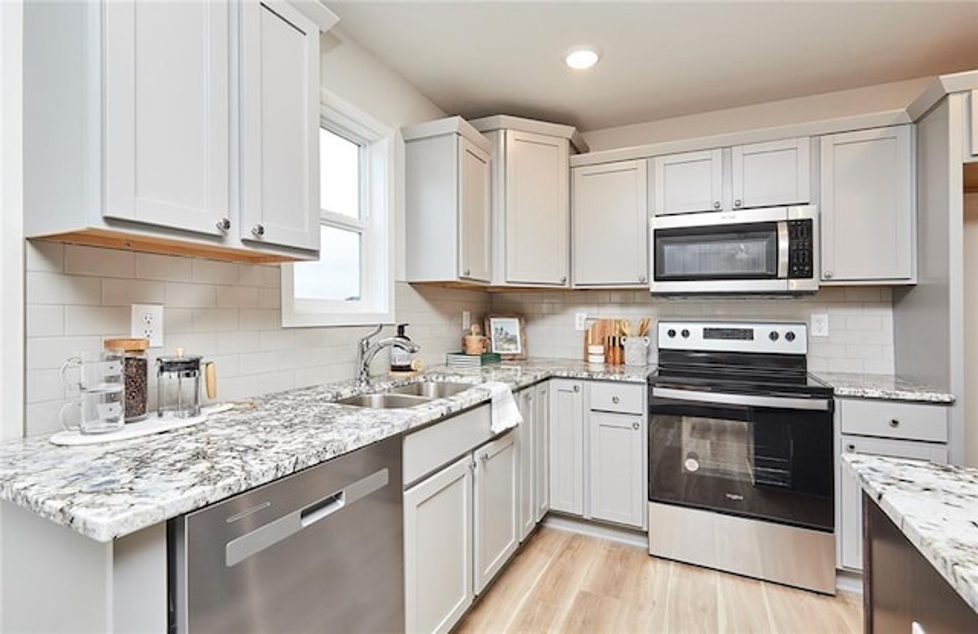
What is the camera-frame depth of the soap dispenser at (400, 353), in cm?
246.5
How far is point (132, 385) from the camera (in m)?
1.339
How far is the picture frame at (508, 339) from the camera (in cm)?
330.1
